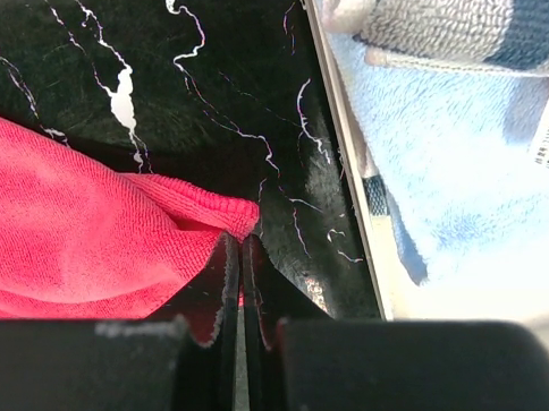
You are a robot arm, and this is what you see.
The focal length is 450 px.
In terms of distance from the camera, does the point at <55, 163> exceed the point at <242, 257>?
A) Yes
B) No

A

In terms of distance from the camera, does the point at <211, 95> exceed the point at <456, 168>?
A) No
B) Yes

B

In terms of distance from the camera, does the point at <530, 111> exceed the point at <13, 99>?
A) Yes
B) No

B

